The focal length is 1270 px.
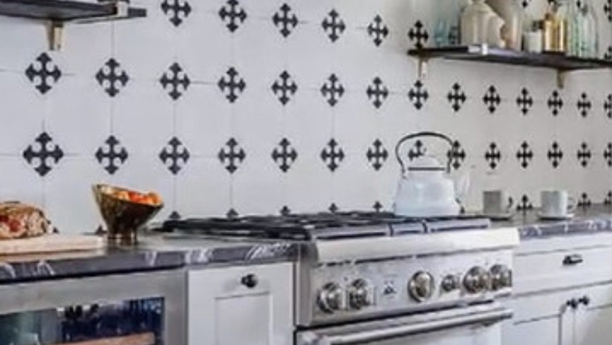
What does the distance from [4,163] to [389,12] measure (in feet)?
4.96

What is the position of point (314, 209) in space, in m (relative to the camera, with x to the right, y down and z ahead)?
(0.03, 0.11, 3.84)

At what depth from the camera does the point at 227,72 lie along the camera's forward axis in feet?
11.7

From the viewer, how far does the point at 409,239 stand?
3.15m

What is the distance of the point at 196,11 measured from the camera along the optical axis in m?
3.49

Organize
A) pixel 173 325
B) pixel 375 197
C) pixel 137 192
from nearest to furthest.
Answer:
pixel 173 325 → pixel 137 192 → pixel 375 197

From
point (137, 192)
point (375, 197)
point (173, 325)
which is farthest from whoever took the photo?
point (375, 197)

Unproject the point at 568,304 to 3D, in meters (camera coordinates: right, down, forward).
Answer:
(0.80, 0.40, 3.82)

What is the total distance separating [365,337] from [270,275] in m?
0.31

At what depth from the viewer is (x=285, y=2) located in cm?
373

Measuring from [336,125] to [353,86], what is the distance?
15 centimetres

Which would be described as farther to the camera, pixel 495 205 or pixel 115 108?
pixel 495 205

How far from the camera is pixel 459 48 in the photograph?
4.04 m

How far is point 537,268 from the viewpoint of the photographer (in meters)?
3.70

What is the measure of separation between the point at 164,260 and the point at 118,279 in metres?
0.12

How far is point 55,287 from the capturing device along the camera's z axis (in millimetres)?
2443

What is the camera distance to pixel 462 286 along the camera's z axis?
3.33 m

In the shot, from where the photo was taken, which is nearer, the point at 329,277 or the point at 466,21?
the point at 329,277

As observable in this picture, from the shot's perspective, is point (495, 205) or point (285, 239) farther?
point (495, 205)

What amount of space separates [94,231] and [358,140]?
106 cm

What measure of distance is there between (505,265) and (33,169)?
4.22 feet

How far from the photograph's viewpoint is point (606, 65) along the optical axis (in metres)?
4.76

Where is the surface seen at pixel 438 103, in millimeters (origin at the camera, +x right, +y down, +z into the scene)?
(453, -235, 4311)
